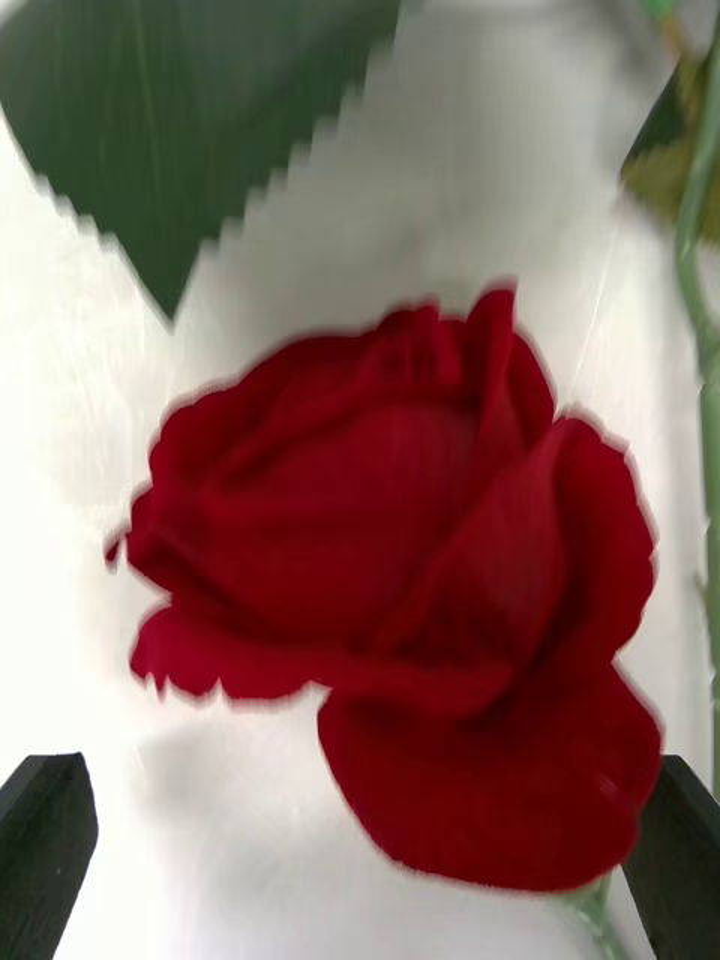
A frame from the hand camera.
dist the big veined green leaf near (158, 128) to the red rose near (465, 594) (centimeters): 7.0
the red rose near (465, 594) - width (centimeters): 7.2
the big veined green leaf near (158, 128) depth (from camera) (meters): 0.073
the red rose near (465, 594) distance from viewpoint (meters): 0.075
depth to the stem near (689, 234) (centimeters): 12.7
